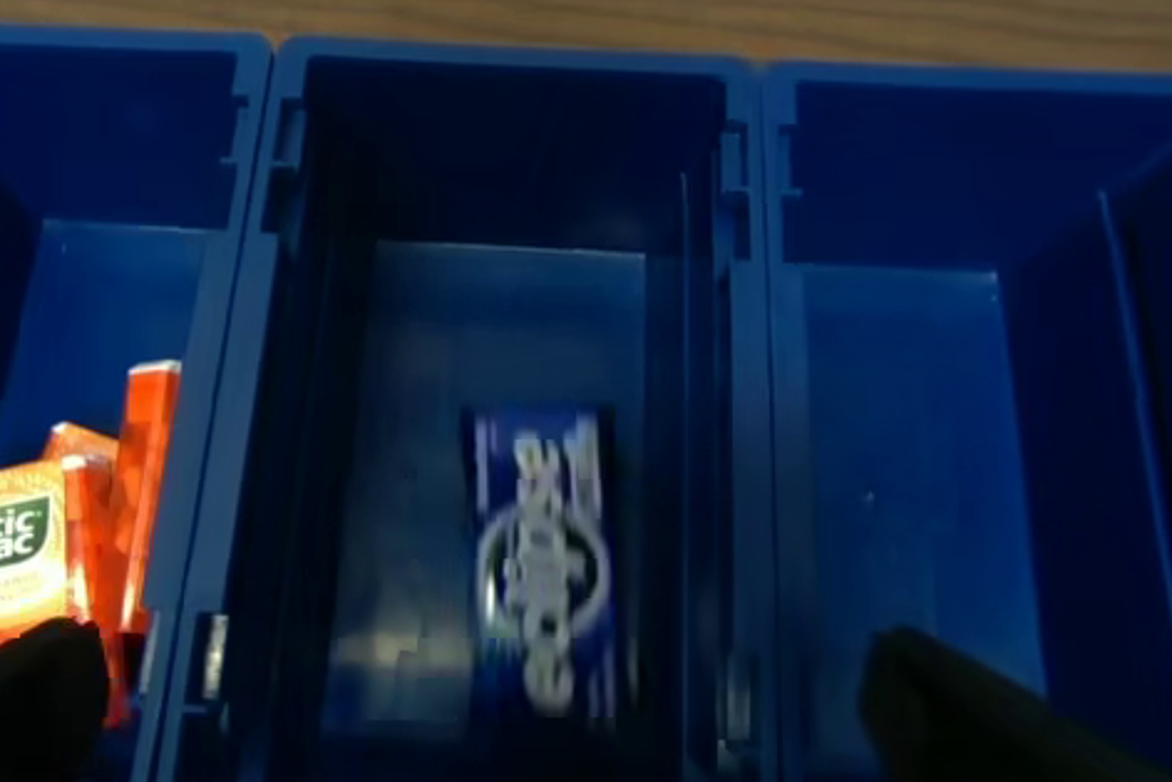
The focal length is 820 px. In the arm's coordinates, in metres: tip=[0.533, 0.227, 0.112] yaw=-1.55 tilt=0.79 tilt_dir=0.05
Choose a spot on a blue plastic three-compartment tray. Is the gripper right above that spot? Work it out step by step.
Blue plastic three-compartment tray: pixel (758, 371)
Going straight down, the gripper lands at: (505, 624)
Gap right in the image ≈ 0.046 m
Gap up in the image ≈ 0.046 m
Image right, in the arm's axes = (cos(yaw), sin(yaw)) = (cos(-1.55), sin(-1.55)) = (0.021, -1.000)
Image up, in the arm's axes = (-sin(yaw), cos(yaw)) = (1.000, 0.021)
Move = gap right × image right + gap up × image up = 0.046 × (0.021, -1.000) + 0.046 × (1.000, 0.021) = (0.047, -0.045) m
Target = tip + move = (0.533, 0.227) + (0.047, -0.045) = (0.580, 0.182) m
Length of the move = √(0.047² + (-0.045)²) = 0.065 m
Lined up (within 0.02 m)? 0.065 ≥ 0.02, so no
